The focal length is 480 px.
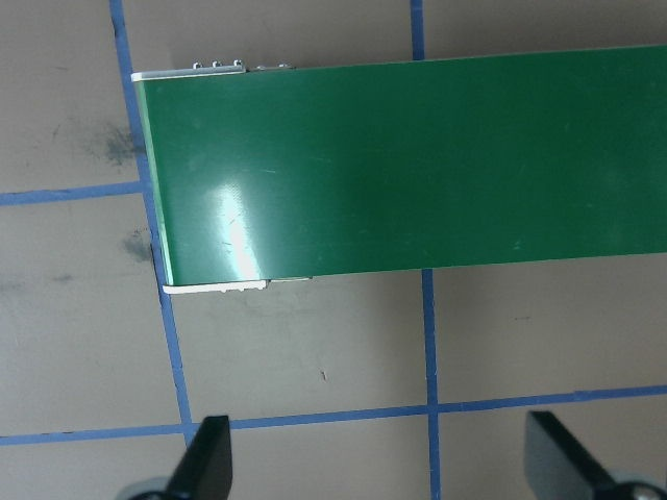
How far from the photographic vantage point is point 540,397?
46.8 centimetres

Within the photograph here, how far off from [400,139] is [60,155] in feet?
0.959

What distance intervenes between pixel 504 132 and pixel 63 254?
1.278 feet

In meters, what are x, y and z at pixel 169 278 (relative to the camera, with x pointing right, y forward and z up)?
(-0.129, 0.367, -0.024)

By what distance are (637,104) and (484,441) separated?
0.332 m

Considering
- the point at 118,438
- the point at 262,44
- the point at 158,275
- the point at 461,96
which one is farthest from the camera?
the point at 118,438

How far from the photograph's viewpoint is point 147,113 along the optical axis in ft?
1.119

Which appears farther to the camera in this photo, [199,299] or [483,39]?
[199,299]

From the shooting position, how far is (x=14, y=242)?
0.431 metres

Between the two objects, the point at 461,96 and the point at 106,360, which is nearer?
the point at 461,96

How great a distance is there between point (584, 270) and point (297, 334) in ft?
0.888

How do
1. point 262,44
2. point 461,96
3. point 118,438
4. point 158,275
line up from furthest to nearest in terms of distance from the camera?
point 118,438 > point 158,275 > point 262,44 > point 461,96

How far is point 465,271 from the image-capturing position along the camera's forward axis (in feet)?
1.444

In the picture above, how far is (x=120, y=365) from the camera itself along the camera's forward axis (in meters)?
0.458

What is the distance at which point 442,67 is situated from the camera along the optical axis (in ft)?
1.111

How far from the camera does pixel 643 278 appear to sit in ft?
1.453

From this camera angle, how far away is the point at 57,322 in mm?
448

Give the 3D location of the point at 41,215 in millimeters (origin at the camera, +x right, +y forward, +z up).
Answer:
(-264, 426, 28)

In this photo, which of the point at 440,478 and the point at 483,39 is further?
the point at 440,478

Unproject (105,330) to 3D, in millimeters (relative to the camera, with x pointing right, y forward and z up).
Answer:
(-218, 450, -78)

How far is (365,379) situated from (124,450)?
0.821ft

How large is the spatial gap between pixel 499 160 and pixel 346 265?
136mm

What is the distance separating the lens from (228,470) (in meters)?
0.141
